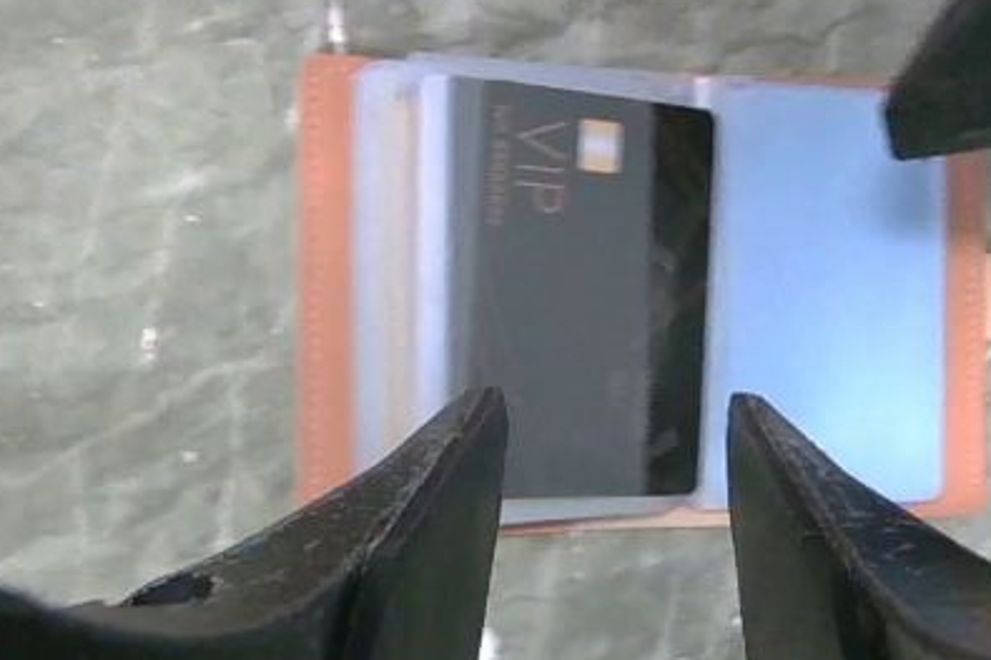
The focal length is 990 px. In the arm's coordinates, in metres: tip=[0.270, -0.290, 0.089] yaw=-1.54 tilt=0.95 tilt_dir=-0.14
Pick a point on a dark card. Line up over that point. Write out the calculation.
Dark card: pixel (575, 287)
Where the gripper would land: (569, 398)
Gap right in the image ≈ 0.002 m
Gap up in the image ≈ 0.023 m
Image right, in the arm's axes = (cos(yaw), sin(yaw)) = (cos(-1.54), sin(-1.54)) = (0.031, -1.000)
Image up, in the arm's axes = (-sin(yaw), cos(yaw)) = (1.000, 0.031)
Move = gap right * image right + gap up * image up = 0.002 * (0.031, -1.000) + 0.023 * (1.000, 0.031) = (0.023, -0.001) m
Target = tip + move = (0.270, -0.290) + (0.023, -0.001) = (0.293, -0.291) m
Distance to move = sqrt(0.023^2 + (-0.001)^2) = 0.023 m
Lined up before the move (within 0.02 m)? 0.023 >= 0.02, so no
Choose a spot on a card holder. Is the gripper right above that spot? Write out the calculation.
Card holder: pixel (324, 312)
Where the gripper would land: (569, 398)
Gap right in the image ≈ -0.050 m
Gap up in the image ≈ 0.018 m
Image right, in the arm's axes = (cos(yaw), sin(yaw)) = (cos(-1.54), sin(-1.54)) = (0.031, -1.000)
Image up, in the arm's axes = (-sin(yaw), cos(yaw)) = (1.000, 0.031)
Move = gap right * image right + gap up * image up = -0.050 * (0.031, -1.000) + 0.018 * (1.000, 0.031) = (0.016, 0.051) m
Target = tip + move = (0.270, -0.290) + (0.016, 0.051) = (0.286, -0.239) m
Distance to move = sqrt(0.016^2 + 0.051^2) = 0.053 m
Lined up (within 0.02 m)? 0.053 >= 0.02, so no
